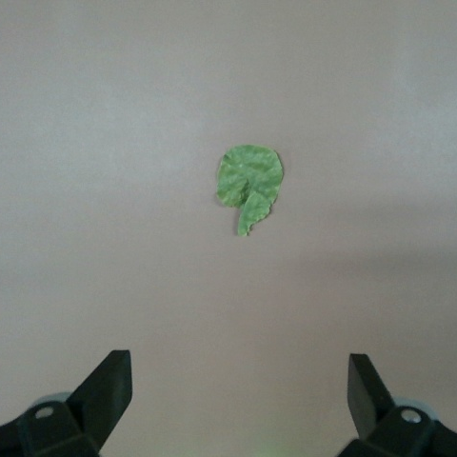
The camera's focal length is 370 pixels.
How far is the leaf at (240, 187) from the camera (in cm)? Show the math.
Real size ≈ 9.8 cm
Edge pixels: (218, 181), (275, 198)
Size in the image = sqrt((275 - 218)^2 + (198 - 181)^2) = 59 px
Distance from the camera = focal length * real size / size in the image = 370 * 9.8 / 59 = 61.5 cm
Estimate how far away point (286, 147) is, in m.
0.598
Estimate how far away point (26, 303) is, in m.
0.632
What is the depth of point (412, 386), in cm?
67.3
